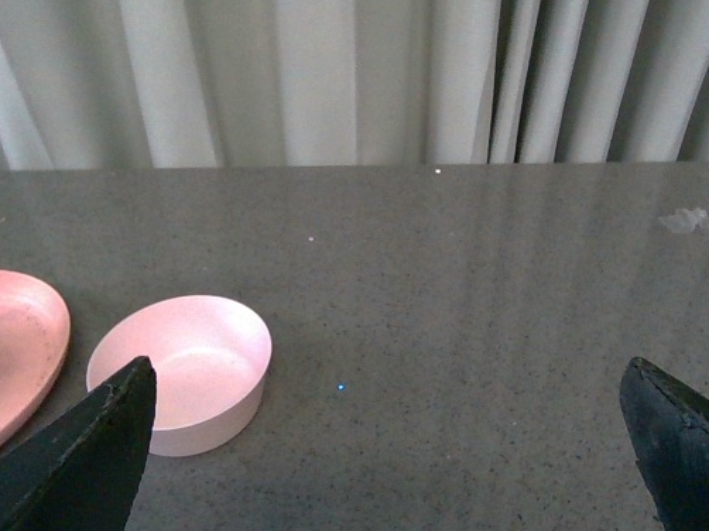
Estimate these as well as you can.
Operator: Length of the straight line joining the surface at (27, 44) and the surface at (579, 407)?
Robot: 67.9 cm.
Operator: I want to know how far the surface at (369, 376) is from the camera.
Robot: 41.8 cm.
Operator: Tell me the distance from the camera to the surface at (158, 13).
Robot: 61.1 cm.
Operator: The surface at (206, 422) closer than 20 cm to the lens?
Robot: Nope.
